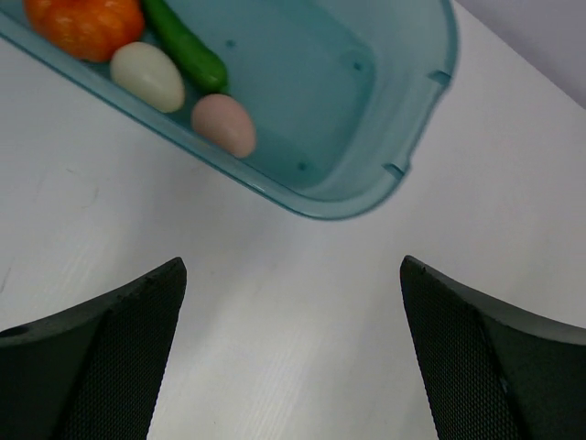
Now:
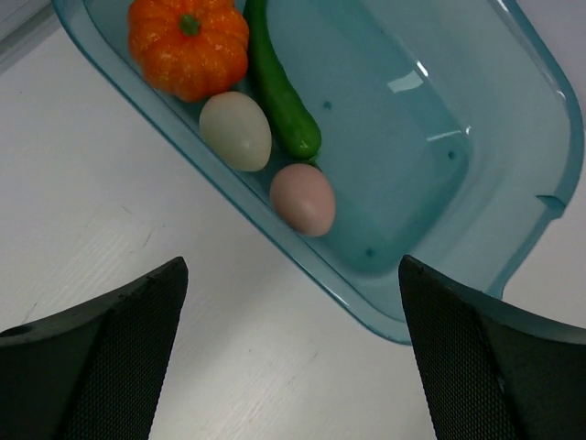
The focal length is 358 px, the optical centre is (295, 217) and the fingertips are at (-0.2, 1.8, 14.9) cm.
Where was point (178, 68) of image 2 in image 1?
[76, 28]
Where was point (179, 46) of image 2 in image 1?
[70, 7]
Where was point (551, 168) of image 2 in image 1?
[436, 50]
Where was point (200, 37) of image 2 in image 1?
out of view
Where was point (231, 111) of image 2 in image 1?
[138, 60]
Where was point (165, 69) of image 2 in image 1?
[65, 31]
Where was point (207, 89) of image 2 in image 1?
[109, 43]
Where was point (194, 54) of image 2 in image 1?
[87, 12]
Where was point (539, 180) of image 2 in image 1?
[431, 64]
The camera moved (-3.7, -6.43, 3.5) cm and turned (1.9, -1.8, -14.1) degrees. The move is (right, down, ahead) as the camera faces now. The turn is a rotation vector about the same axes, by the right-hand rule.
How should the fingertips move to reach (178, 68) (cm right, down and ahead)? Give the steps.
In image 1: (76, 28)
Lens distortion: small
With the camera's turn undone = (76, 28) rotated by (-1.9, 1.8, 14.1) degrees = (144, 1)
Parallax in y = 1 − 68 = -67 px
Pixels from centre = 1 − 217 = -216 px
Depth = (focal length × move down − pixels from centre × move ahead) ÷ parallax = (358 × (-6.43) − (-216) × 3.5) ÷ (-67) = (-2301.94 − (-756)) ÷ (-67) = -1545.94 ÷ (-67) = 23.1 cm
Right of the camera = (x − centre x) × depth ÷ focal length = (178 − 295) × 23.1 ÷ 358 = -7.5 cm
Down from the camera = (y − centre y) × depth ÷ focal length = (68 − 217) × 23.1 ÷ 358 = -9.6 cm
From the fingertips = (right, down, depth) − fingertips = (-7.5, -9.6, 23.1) − (-0.2, 1.8, 14.9) = (-7.3, -11.4, 8.2) cm
Between the fingers? no
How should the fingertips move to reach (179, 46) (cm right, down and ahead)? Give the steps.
In image 1: (70, 7)
Lens distortion: small
With the camera's turn undone = (70, 7) rotated by (-1.9, 1.8, 14.1) degrees = (144, -19)
Parallax in y = -19 − 46 = -65 px
Pixels from centre = -19 − 217 = -236 px
Depth = (focal length × move down − pixels from centre × move ahead) ÷ parallax = (358 × (-6.43) − (-236) × 3.5) ÷ (-65) = (-2301.94 − (-826)) ÷ (-65) = -1475.94 ÷ (-65) = 22.7 cm
Right of the camera = (x − centre x) × depth ÷ focal length = (179 − 295) × 22.7 ÷ 358 = -7.4 cm
Down from the camera = (y − centre y) × depth ÷ focal length = (46 − 217) × 22.7 ÷ 358 = -10.8 cm
From the fingertips = (right, down, depth) − fingertips = (-7.4, -10.8, 22.7) − (-0.2, 1.8, 14.9) = (-7.2, -12.6, 7.8) cm
Between the fingers? no
